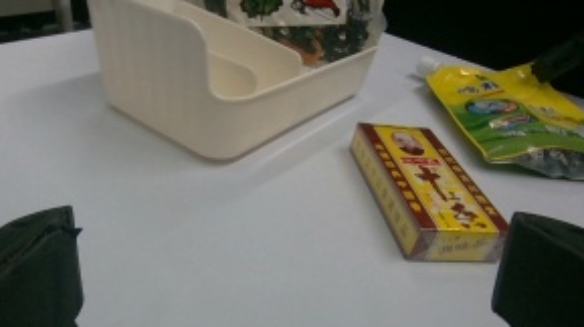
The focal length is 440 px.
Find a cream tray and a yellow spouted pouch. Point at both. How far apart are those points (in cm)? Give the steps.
Cream tray: pixel (152, 71), depth ≈ 28.0 cm
Yellow spouted pouch: pixel (526, 120), depth ≈ 35.5 cm
Offset across the image ≈ 29.0 cm
Depth offset = 35.5 - 28.0 = 7.5 cm
Distance = sqrt(offset across the image^2 + depth offset^2) = sqrt(29.0^2 + 7.5^2) = 30.0 cm
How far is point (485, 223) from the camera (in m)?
0.243
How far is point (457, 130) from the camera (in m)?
0.391
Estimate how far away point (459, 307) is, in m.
0.224
